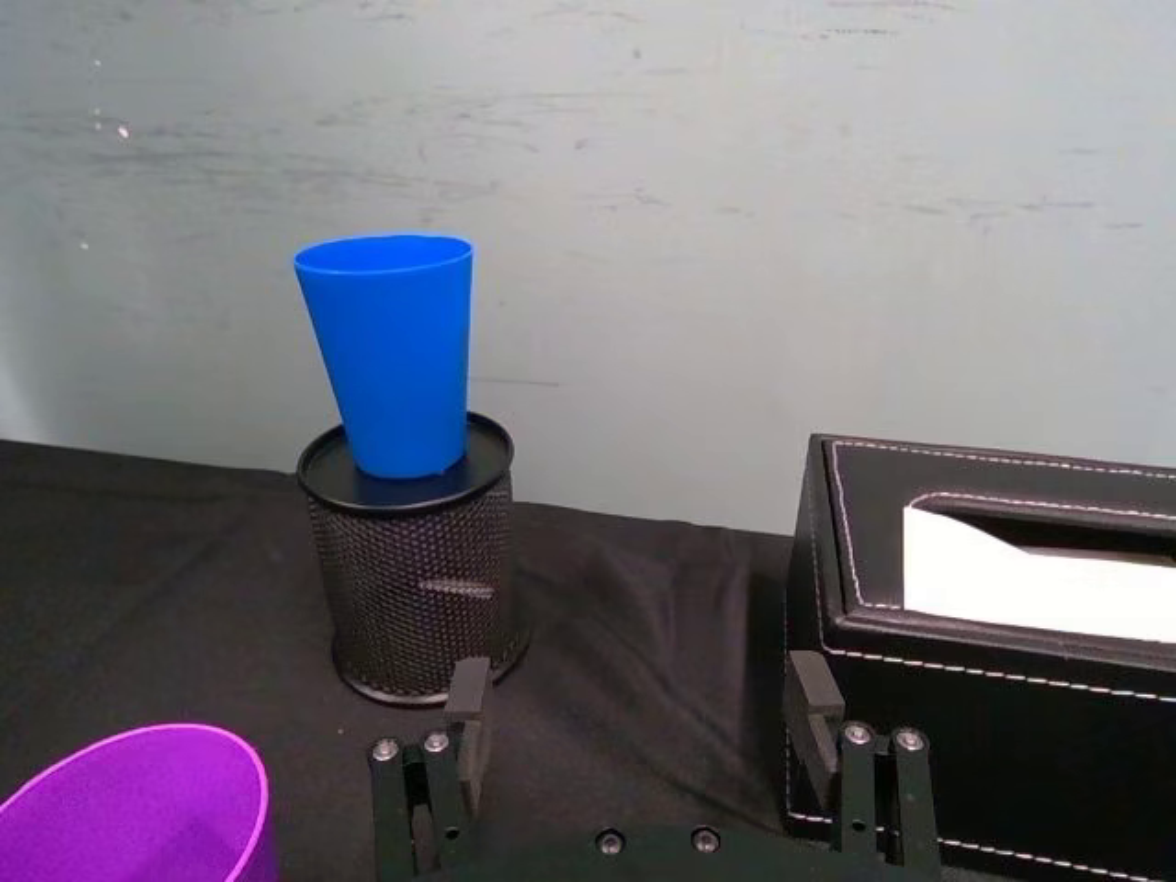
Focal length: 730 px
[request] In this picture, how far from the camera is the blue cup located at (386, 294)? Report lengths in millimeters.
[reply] The blue cup located at (386, 294) sits about 235 mm away.
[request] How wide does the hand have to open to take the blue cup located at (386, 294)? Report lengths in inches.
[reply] Looks like 2.0 in.
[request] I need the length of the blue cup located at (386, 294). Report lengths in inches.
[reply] About 3.9 in, I think.
